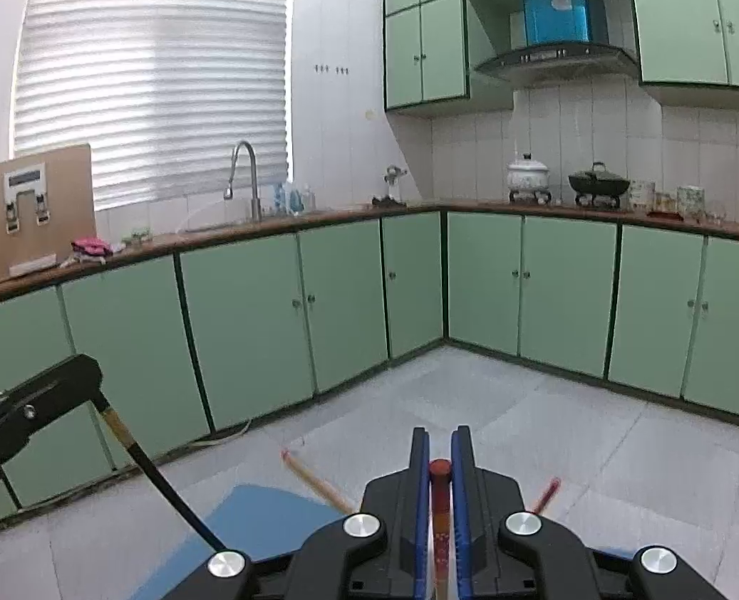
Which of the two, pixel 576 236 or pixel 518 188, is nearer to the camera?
pixel 576 236

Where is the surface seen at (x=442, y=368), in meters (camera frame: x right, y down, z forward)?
(0.365, 0.342, 2.151)

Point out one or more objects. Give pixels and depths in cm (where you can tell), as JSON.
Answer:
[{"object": "red-topped chopstick", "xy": [440, 545]}, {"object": "tiled floor", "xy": [688, 484], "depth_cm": 103.8}]

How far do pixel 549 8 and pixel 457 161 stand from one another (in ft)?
4.029

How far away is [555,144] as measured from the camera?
2.198m

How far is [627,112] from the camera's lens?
5.995 feet

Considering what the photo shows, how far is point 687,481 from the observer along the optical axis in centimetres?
105.7

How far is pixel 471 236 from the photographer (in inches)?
84.52

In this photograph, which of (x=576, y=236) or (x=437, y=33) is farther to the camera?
(x=437, y=33)

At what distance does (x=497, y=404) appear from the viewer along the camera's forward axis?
174.3 centimetres

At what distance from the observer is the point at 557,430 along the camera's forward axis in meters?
1.490

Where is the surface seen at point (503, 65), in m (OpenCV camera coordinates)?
(0.607, -1.166, 1.850)

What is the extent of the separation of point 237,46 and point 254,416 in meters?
1.766

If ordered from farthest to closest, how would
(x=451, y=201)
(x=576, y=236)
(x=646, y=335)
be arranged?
(x=451, y=201) → (x=576, y=236) → (x=646, y=335)

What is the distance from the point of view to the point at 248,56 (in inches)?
76.33

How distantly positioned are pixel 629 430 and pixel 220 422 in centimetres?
159.0

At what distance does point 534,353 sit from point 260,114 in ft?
5.999

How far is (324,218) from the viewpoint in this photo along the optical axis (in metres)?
1.776
